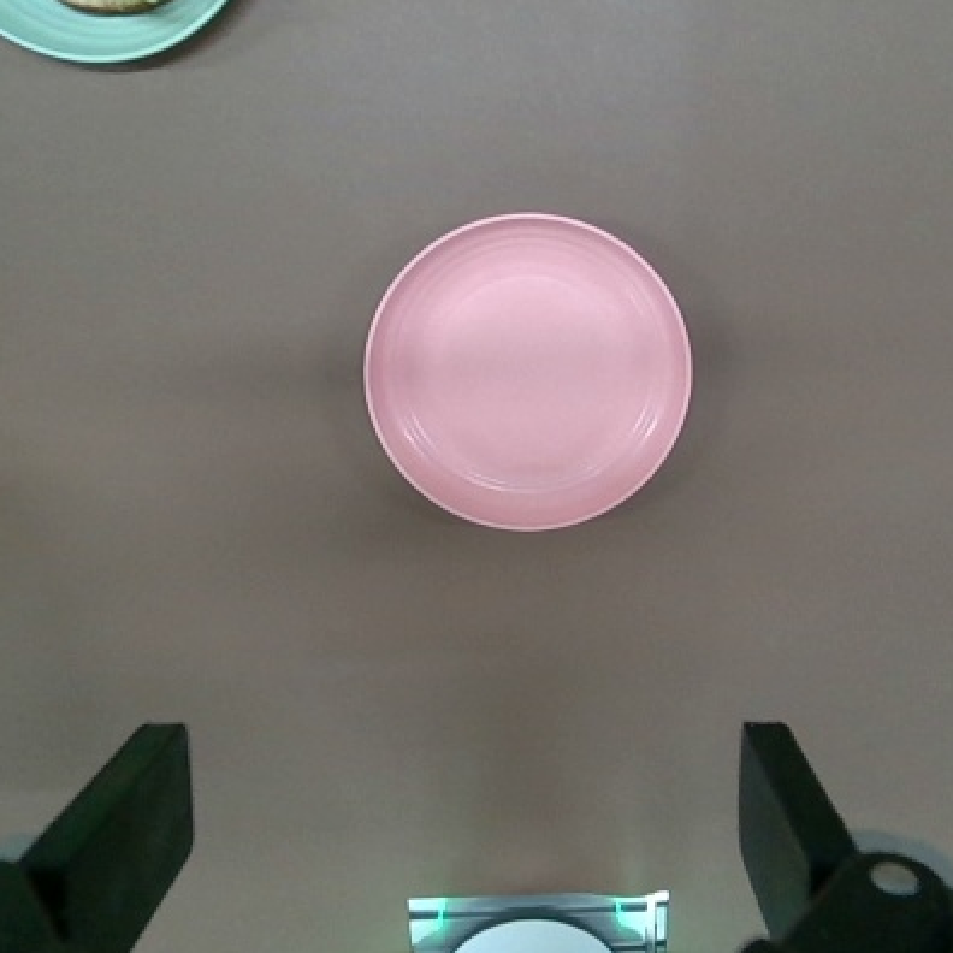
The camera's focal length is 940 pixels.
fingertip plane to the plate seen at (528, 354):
16.7 inches
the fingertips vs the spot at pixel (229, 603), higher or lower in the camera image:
lower
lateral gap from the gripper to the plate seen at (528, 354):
right 0.4 inches
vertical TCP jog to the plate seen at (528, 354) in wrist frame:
up 1.9 inches
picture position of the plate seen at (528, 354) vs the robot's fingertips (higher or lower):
higher
